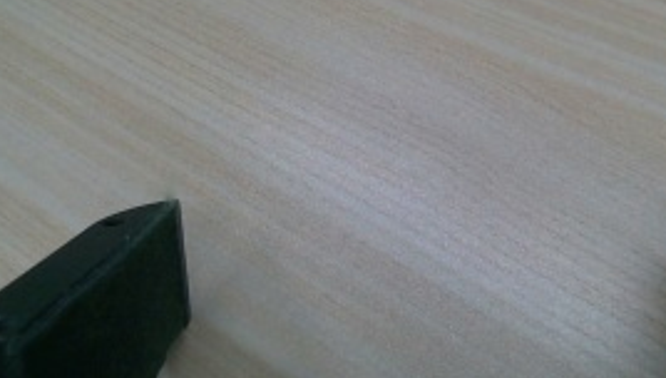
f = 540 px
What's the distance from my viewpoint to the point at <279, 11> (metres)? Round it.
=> 0.13 m
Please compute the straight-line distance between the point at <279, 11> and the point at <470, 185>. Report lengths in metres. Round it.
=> 0.06 m
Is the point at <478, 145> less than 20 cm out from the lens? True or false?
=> True
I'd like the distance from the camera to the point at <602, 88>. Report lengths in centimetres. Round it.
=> 12 cm
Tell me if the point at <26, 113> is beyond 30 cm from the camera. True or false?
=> False
